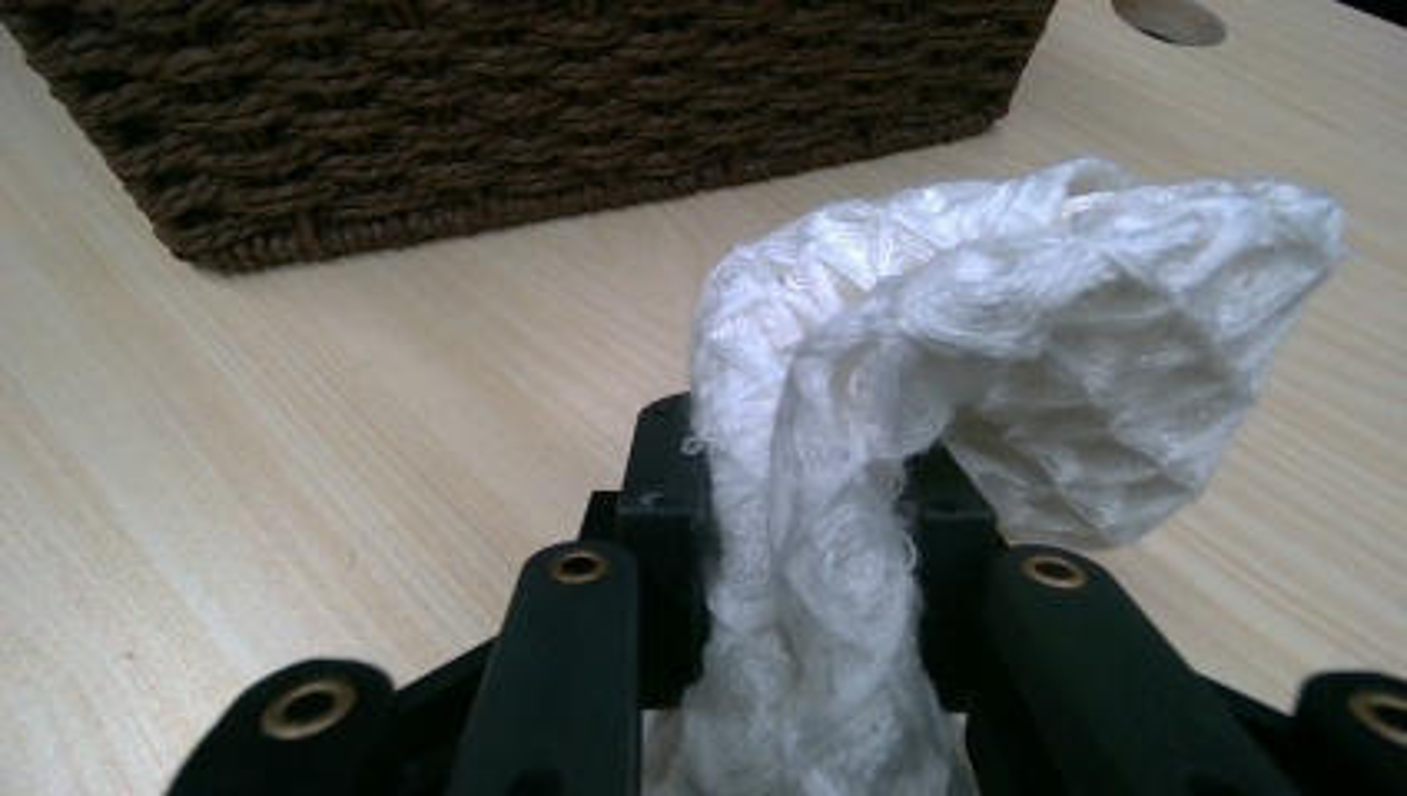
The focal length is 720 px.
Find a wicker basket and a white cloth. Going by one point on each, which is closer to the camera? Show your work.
Wicker basket: pixel (313, 131), depth ≈ 16.7 cm
White cloth: pixel (1036, 320), depth ≈ 7.1 cm
Depths: 7.1 < 16.7
Closer: white cloth
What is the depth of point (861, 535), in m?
0.074
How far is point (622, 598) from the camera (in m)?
0.066
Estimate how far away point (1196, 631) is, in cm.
15.5
